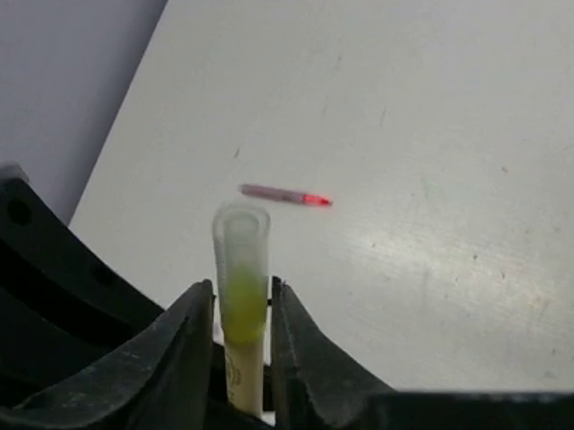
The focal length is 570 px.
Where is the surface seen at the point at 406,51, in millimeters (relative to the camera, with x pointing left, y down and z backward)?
(-113, -156, -554)

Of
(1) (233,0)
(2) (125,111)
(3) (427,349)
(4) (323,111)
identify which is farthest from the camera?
(2) (125,111)

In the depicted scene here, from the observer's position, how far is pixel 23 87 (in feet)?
2.177

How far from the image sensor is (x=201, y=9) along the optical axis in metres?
0.723

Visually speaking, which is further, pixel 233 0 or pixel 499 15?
pixel 233 0

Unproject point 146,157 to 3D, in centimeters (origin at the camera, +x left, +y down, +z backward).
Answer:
(17.4, -7.0, -69.6)

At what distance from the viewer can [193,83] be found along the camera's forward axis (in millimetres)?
691

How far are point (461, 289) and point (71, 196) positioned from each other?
52.2 cm

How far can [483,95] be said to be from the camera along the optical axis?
50.3 cm

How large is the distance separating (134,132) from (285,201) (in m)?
0.259

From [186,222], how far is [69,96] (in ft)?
0.794

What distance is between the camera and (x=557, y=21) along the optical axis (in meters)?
0.489

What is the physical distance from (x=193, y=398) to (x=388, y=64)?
483 mm

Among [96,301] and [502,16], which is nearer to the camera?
[96,301]

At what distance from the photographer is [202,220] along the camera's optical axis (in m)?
0.622

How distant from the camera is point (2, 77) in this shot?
640mm

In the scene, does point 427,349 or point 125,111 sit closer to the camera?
point 427,349

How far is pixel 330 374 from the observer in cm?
8.8

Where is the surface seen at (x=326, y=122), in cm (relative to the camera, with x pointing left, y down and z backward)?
(-3.9, -9.2, -57.7)

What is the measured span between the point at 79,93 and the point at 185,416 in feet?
2.231

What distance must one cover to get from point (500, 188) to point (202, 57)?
0.395 metres

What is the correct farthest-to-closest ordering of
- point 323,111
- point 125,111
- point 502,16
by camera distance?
point 125,111 → point 323,111 → point 502,16

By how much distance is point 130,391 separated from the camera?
0.257 feet
